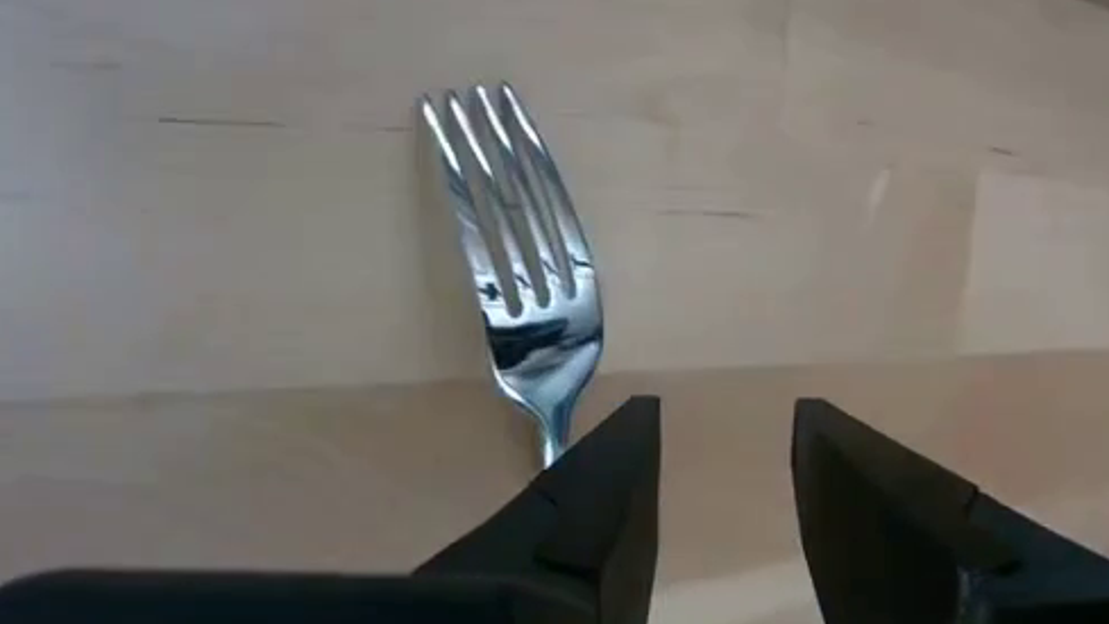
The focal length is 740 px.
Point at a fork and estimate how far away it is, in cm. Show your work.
Position in the image: (522, 237)
Edge pixels: (474, 88), (571, 412)
Size in the image = √((571 − 474)² + (412 − 88)²) = 338 px
Actual size ≈ 5.6 cm
Depth = focal length × actual size ÷ size in the image = 740 × 5.6 ÷ 338 = 12.3 cm
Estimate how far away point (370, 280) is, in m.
0.115
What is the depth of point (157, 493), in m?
0.104
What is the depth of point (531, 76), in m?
0.123
